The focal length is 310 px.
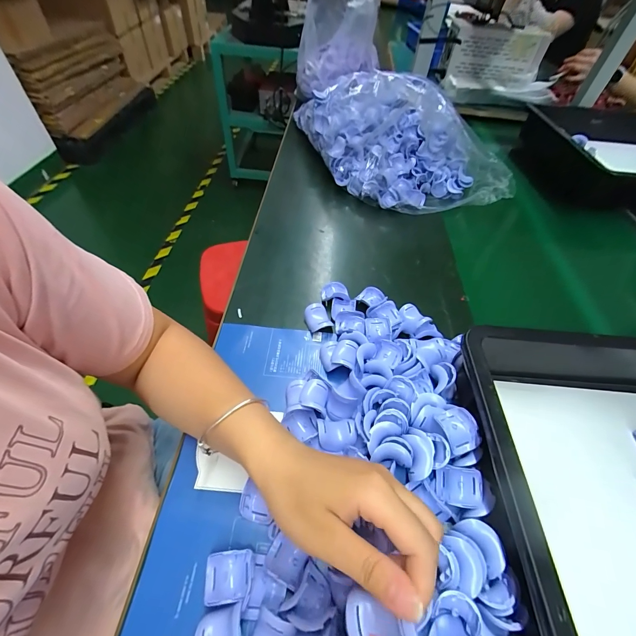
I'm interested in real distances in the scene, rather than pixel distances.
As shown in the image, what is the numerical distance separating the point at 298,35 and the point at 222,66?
499mm

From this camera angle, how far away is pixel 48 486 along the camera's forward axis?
0.185m

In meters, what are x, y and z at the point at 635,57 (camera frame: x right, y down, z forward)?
(0.990, -0.812, 0.973)

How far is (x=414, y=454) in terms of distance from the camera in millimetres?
280

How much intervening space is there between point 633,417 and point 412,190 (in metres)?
0.450

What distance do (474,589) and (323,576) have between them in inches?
4.37

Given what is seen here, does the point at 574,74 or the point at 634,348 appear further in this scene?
the point at 574,74

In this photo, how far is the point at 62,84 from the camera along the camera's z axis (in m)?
1.926

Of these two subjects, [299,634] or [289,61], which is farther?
[289,61]

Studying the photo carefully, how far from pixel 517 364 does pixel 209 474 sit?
34.3cm

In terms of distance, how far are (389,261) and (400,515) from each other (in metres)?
0.373

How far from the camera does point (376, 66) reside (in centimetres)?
70.1

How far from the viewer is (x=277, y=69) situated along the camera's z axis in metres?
1.532

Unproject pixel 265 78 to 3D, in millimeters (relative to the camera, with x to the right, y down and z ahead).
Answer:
(-269, -1227, 1596)

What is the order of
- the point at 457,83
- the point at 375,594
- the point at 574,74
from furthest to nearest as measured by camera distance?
the point at 574,74 → the point at 457,83 → the point at 375,594

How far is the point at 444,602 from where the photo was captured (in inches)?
8.89

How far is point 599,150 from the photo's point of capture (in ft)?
2.564

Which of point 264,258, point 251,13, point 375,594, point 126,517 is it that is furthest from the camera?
point 251,13

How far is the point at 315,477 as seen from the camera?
0.198 metres

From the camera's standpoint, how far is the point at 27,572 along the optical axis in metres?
0.182

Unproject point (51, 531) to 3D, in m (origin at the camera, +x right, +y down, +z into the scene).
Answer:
(-0.163, 0.130, 0.191)

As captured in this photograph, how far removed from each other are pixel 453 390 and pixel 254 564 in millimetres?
251

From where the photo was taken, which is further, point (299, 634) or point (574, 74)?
point (574, 74)
